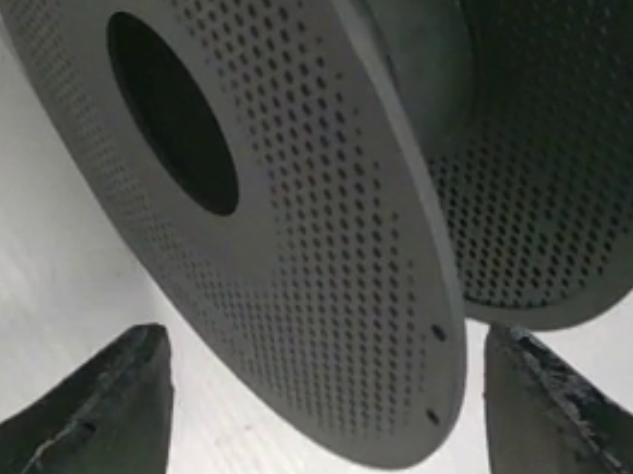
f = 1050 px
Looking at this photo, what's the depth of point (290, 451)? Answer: approx. 36.5 cm
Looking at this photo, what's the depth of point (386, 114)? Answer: approx. 16.4 cm
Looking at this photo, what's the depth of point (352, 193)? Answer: approx. 18.9 cm
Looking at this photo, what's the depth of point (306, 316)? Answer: approx. 24.0 cm
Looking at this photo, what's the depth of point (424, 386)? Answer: approx. 20.7 cm
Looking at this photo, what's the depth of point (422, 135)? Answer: approx. 25.0 cm
